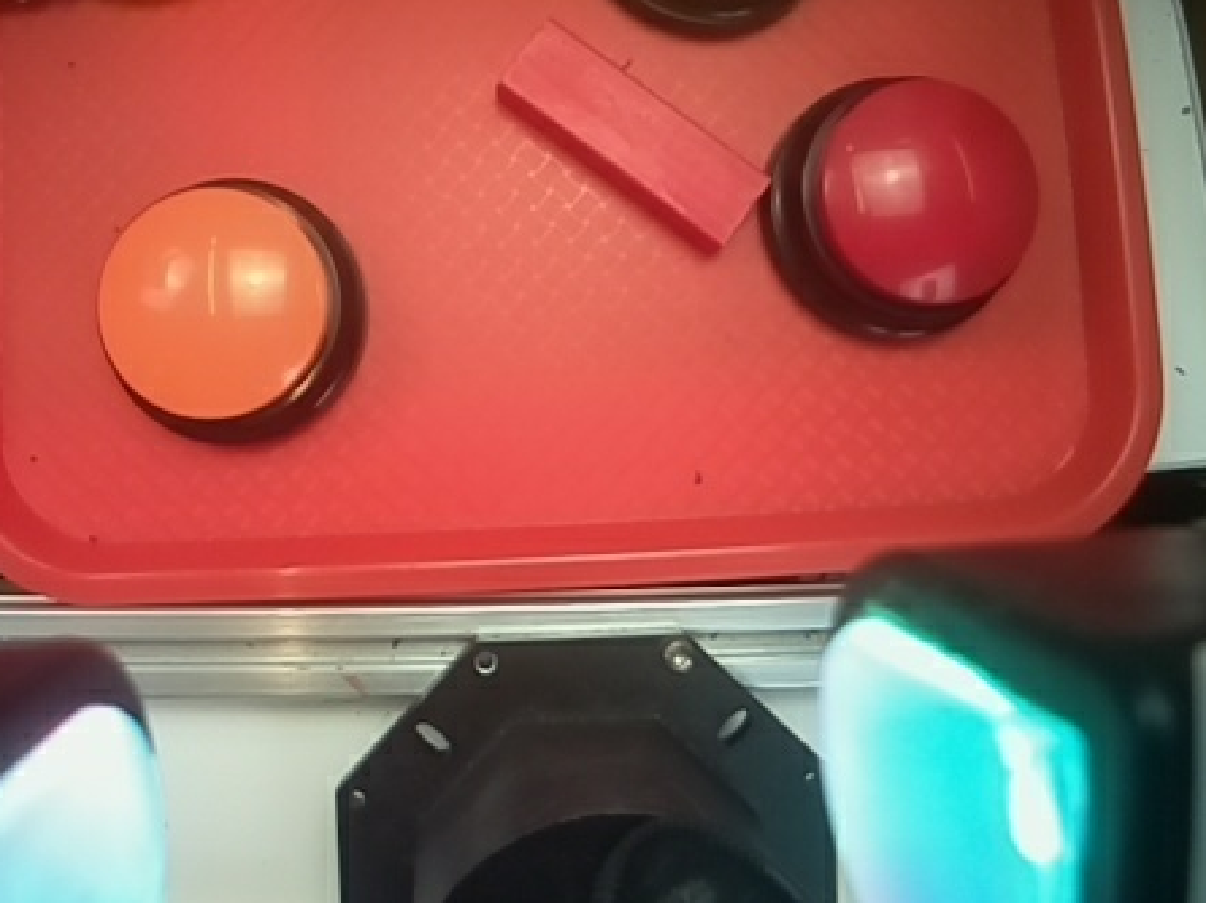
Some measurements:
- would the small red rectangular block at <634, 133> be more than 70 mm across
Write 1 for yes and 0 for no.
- 0
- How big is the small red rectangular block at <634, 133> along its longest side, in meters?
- 0.09 m.
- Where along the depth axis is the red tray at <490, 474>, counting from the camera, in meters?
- 0.30 m.
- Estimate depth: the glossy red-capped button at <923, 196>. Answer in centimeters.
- 27 cm.
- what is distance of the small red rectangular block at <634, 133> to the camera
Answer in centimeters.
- 29 cm.
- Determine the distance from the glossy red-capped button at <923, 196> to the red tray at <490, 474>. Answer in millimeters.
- 162 mm.
